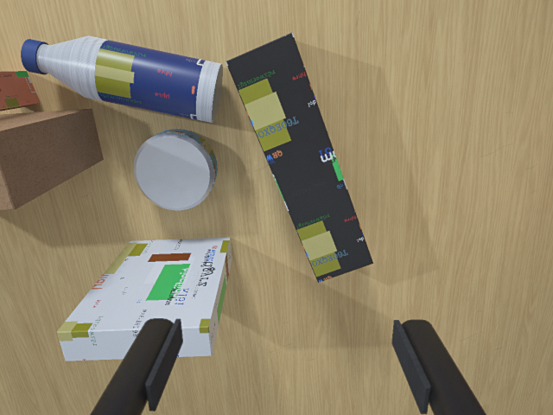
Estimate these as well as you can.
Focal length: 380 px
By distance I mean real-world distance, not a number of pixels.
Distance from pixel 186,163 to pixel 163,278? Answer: 11.9 cm.
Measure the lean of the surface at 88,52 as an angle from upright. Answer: 57°.
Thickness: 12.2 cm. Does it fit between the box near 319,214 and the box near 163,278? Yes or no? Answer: No.
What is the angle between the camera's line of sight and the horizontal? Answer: 69°.
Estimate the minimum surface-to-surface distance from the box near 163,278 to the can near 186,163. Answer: 4.9 cm.
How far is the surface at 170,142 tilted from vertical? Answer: 89°.
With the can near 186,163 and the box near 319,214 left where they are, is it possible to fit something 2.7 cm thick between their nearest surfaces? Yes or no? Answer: Yes.
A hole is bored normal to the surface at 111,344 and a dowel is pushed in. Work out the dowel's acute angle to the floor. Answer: 90°.
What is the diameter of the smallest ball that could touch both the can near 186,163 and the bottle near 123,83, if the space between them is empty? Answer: 1.7 cm.
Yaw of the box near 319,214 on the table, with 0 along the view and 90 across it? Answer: 20°.
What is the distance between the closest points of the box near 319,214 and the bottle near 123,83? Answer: 1.0 cm.
